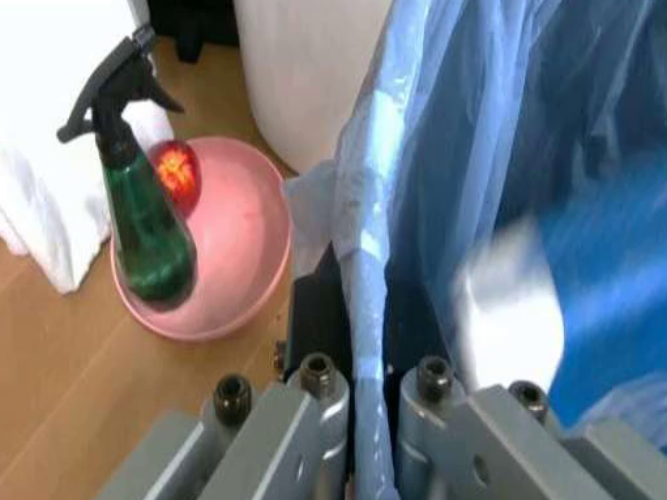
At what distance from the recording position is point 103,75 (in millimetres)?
306

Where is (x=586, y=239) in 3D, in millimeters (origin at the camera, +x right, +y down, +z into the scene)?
(124, -4, 212)

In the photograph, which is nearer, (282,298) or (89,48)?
(89,48)

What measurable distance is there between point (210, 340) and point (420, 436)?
1.326ft

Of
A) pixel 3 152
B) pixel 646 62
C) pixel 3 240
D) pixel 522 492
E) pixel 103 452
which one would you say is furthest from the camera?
pixel 3 240

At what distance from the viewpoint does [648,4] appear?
0.167 meters

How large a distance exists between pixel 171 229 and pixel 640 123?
375mm

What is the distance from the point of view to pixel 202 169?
0.531m

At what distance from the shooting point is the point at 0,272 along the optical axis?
0.476 meters

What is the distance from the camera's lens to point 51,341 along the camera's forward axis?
44.8 cm

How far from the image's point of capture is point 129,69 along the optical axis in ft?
1.040

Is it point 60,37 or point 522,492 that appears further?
point 60,37

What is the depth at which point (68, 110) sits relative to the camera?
39.6cm

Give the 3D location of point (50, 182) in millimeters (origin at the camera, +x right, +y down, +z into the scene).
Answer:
(-279, -50, 402)

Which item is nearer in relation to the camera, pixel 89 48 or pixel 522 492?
pixel 522 492

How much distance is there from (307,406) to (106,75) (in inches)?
11.90

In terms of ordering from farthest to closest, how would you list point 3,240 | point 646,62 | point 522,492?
point 3,240
point 646,62
point 522,492

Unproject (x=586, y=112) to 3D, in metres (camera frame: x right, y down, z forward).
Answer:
(0.112, -0.046, 0.192)

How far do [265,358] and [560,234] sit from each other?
319 mm

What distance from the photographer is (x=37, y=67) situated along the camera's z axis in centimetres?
35.9

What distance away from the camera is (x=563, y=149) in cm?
20.2

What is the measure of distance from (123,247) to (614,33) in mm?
396

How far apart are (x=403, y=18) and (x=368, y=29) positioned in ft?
0.990
